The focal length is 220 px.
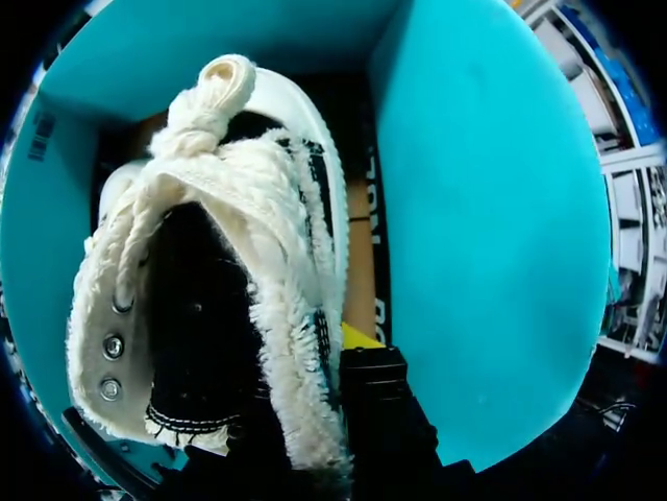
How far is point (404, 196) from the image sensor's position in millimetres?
117

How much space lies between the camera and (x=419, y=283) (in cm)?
11.0

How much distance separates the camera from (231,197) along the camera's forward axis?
2.10 inches

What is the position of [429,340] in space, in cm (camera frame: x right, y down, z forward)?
(5.2, 5.0, 10.3)

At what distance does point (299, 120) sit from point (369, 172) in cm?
8.5

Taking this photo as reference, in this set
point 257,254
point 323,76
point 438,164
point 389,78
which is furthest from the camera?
point 323,76

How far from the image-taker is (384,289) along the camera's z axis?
14.4 cm

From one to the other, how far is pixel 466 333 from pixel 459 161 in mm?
73

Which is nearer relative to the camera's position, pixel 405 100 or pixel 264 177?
pixel 264 177

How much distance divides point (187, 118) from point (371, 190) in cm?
12.5

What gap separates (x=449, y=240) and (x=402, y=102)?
0.082 metres

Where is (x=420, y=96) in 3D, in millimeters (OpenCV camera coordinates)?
(45, -76, 87)

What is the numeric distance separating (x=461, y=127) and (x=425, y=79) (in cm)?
3.7

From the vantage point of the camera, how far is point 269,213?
0.185 ft

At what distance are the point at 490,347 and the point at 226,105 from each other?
0.133 m

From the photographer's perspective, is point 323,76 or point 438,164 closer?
point 438,164

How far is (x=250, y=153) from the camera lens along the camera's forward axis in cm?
6.0

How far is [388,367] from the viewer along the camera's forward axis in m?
0.071

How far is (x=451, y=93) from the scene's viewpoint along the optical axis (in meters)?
0.067

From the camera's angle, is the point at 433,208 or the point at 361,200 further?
the point at 361,200

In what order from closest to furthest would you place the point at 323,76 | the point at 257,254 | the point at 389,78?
the point at 257,254 → the point at 389,78 → the point at 323,76

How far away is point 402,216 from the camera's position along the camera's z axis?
0.120m

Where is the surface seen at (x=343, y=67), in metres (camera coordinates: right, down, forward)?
(0.009, -0.155, 0.145)
